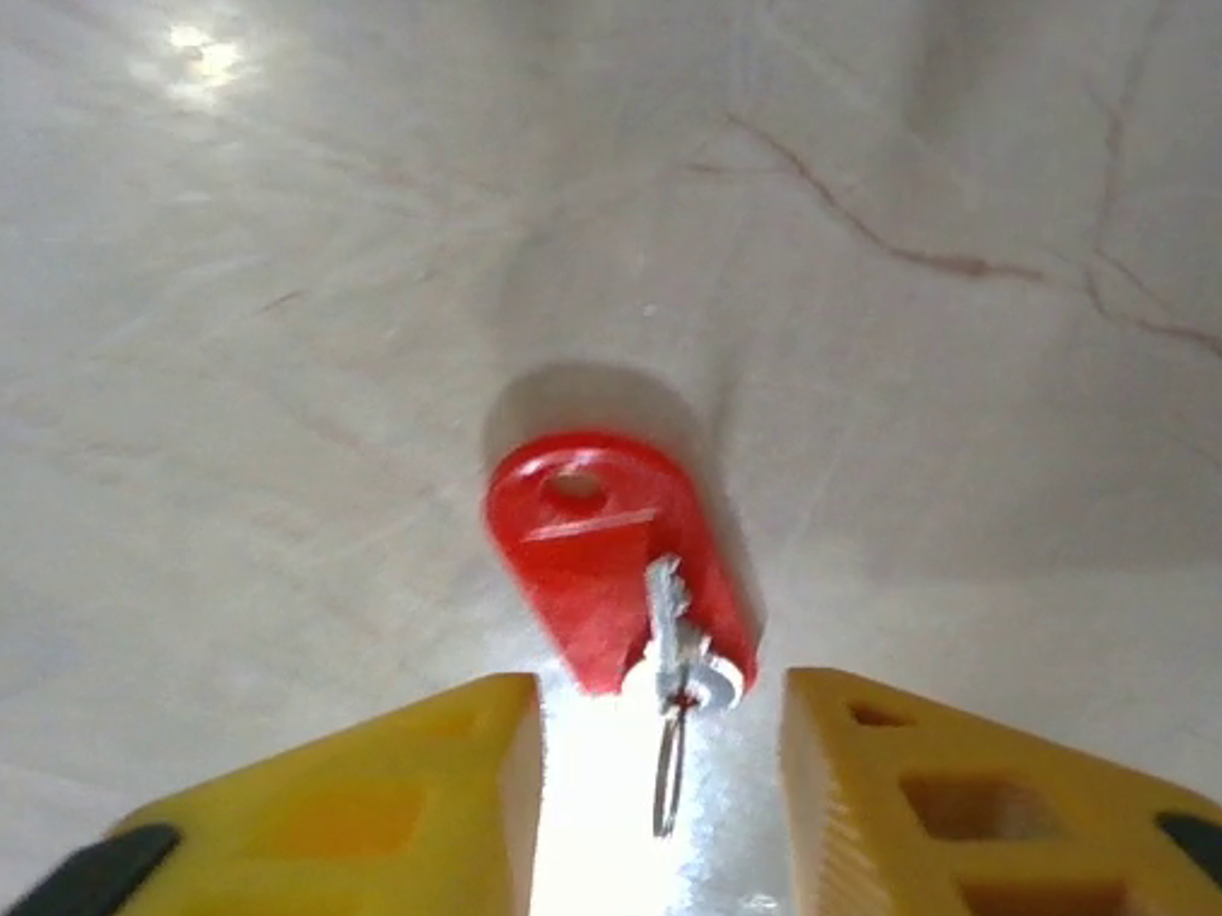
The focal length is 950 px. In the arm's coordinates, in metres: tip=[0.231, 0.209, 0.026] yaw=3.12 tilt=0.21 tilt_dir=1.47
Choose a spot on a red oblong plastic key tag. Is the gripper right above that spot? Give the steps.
Red oblong plastic key tag: at (584, 507)
Where the gripper would land: (660, 612)
Gap right in the image ≈ -0.007 m
Gap up in the image ≈ 0.015 m
Image right, in the arm's axes = (cos(yaw), sin(yaw)) = (cos(3.12), sin(3.12)) = (-1.000, 0.022)
Image up, in the arm's axes = (-sin(yaw), cos(yaw)) = (-0.022, -1.000)
Move = gap right × image right + gap up × image up = -0.007 × (-1.000, 0.022) + 0.015 × (-0.022, -1.000) = (0.007, -0.015) m
Goal = tip + move = (0.231, 0.209) + (0.007, -0.015) = (0.238, 0.194) m
Distance to move = √(0.007² + (-0.015)²) = 0.017 m
Lined up (within 0.02 m)? 0.017 < 0.02, so yes
